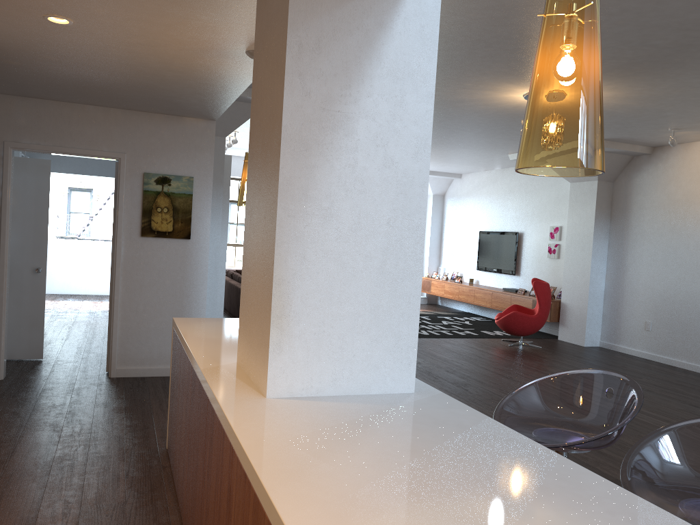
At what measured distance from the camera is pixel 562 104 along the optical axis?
99 cm

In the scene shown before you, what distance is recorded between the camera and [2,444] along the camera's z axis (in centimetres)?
387

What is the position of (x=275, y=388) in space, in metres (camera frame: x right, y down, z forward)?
(-0.27, 0.46, 2.21)

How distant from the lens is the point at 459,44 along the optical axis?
4.66 m

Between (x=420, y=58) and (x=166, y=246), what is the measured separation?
4071mm

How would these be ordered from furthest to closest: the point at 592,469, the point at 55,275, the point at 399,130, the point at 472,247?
1. the point at 472,247
2. the point at 55,275
3. the point at 592,469
4. the point at 399,130

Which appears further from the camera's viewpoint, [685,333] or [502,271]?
[502,271]

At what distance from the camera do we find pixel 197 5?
285 cm

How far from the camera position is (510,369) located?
23.7 feet

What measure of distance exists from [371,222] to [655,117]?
5.73 m

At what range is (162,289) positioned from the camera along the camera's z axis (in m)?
5.82

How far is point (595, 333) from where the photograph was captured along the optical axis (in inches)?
368

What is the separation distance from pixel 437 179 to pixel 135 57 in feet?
34.2

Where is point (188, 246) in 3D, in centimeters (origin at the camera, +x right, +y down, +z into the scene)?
(-157, -16, 588)

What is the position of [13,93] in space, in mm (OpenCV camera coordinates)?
(-2892, -1447, 5207)

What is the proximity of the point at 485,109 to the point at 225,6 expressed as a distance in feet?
14.9

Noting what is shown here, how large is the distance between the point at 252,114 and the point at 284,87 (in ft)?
1.81

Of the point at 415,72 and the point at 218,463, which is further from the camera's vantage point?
the point at 415,72

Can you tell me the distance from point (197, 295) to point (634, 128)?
18.2ft

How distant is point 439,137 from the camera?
891 centimetres

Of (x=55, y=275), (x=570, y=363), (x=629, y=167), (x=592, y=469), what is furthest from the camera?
(x=55, y=275)

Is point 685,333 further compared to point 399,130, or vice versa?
point 685,333

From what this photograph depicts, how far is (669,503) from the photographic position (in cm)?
166
